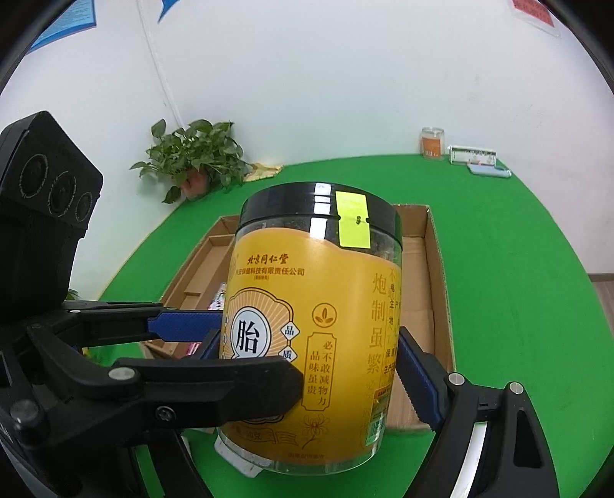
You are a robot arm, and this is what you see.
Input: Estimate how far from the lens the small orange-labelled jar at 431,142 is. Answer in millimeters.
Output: approx. 696 mm
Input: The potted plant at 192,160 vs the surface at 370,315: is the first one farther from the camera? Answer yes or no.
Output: yes
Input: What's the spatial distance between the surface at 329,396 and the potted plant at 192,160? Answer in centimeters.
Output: approx. 102.6 cm
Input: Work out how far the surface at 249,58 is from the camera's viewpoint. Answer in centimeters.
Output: approx. 63.8 cm
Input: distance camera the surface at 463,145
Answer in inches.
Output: approx. 27.1 in
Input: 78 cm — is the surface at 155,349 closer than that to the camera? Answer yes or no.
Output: yes
